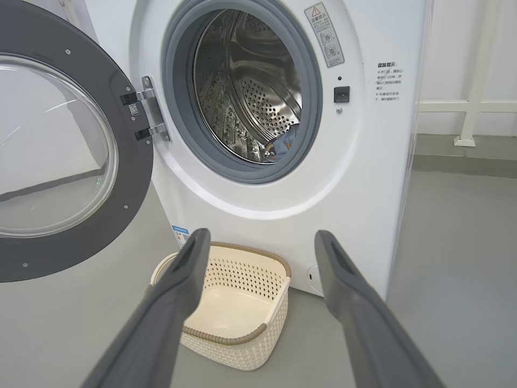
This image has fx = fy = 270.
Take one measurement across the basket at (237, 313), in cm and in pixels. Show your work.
Physical size ≈ 21.9 cm
Opposite edges: (220, 363), (259, 250)
Size in the image = √((259 - 220)² + (363 - 250)²) = 120 px
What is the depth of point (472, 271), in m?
0.574
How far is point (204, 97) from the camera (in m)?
0.597
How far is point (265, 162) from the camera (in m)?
0.549
